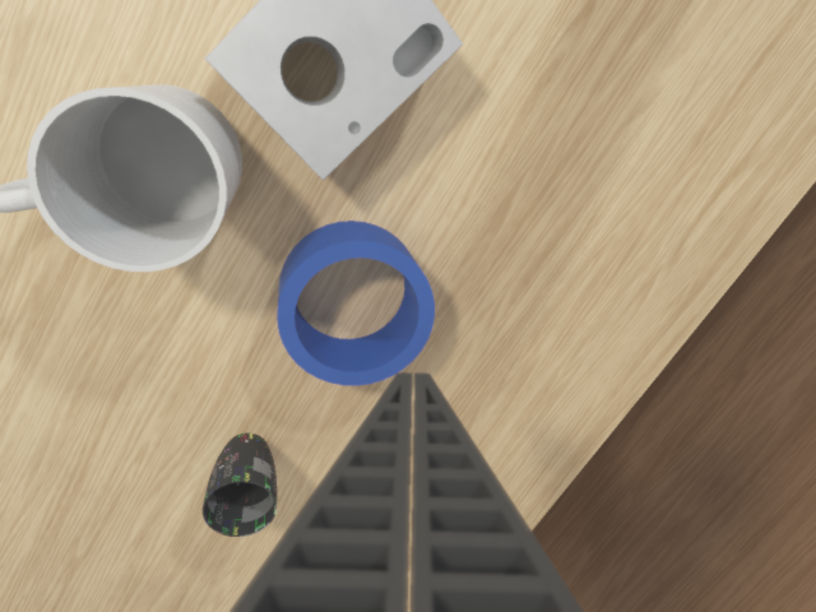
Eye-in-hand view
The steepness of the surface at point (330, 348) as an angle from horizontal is 90°.
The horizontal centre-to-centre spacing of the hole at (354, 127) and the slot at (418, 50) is 2 inches.
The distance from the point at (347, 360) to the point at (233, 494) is 5 inches.
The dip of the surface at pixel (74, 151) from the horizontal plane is 90°.
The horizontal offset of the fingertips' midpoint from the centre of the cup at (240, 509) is 7 inches.
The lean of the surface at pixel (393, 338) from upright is 0°.
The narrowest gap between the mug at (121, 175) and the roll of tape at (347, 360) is 2 inches.
